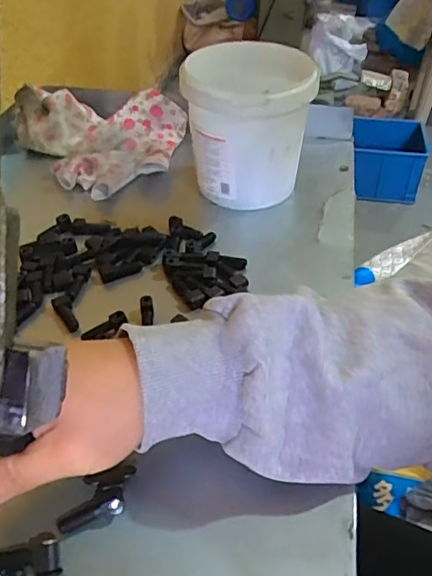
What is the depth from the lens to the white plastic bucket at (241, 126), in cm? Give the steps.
Opposite edges: (249, 41), (249, 210)
True size parallel to the image plane: about 16.9 cm
Size in pixels = 210 - 41 = 169 px
Focal length: about 530 px
Distance from the camera = focal length * true size / size in pixels = 530 * 16.9 / 169 = 53.0 cm
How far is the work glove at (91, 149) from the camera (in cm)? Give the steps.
Opposite edges: (17, 131), (185, 135)
True size parallel to the image plane: about 18.8 cm
Size in pixels = sqrt((185 - 17)^2 + (135 - 131)^2) = 168 px
Distance from the camera = focal length * true size / size in pixels = 530 * 18.8 / 168 = 59.3 cm
